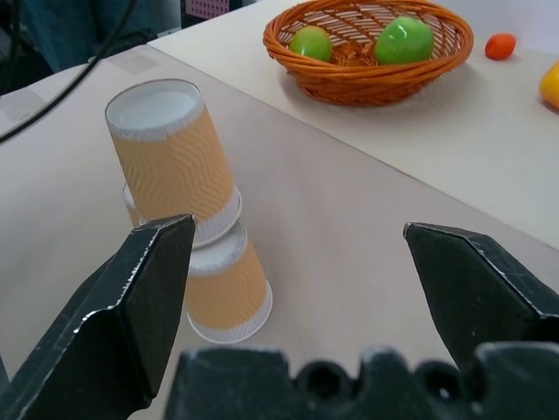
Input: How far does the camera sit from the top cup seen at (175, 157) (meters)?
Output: Roughly 0.171 m.
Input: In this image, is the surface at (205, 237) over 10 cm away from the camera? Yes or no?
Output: yes
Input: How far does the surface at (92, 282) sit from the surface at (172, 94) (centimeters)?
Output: ~14.2 cm
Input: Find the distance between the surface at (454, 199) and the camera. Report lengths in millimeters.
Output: Approximately 343 mm.
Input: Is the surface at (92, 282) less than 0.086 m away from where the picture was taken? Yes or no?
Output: yes
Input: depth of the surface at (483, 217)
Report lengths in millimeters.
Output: Approximately 325 mm.
